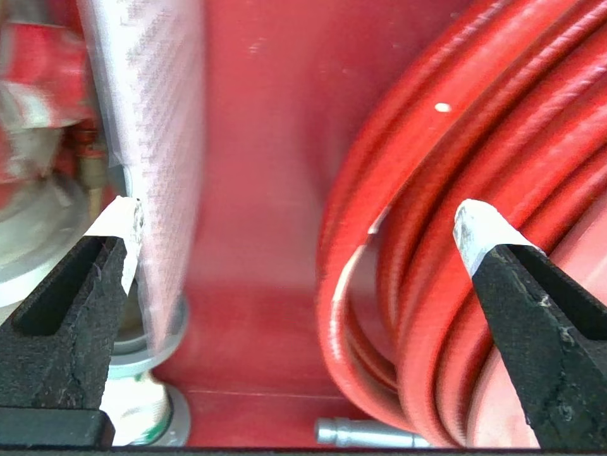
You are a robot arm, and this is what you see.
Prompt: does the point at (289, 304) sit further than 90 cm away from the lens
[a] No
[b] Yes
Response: a

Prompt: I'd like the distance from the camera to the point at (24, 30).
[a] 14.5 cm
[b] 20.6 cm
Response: a

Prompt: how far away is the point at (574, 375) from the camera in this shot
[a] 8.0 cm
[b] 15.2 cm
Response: a

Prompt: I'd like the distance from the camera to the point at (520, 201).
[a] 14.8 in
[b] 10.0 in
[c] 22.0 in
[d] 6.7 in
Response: d

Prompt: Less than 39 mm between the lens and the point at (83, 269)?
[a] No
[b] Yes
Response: a

